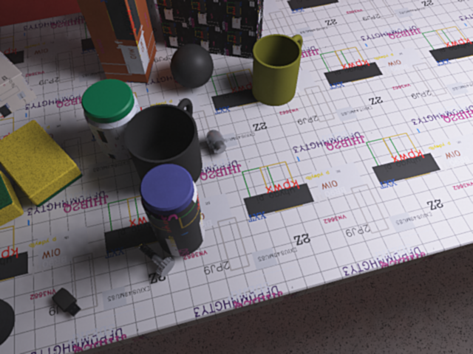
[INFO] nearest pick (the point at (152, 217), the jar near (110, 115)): the point at (152, 217)
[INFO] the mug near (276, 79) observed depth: 0.606 m
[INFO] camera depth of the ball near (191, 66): 0.624 m
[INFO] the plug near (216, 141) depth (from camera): 0.601 m
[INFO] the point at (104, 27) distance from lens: 0.592 m
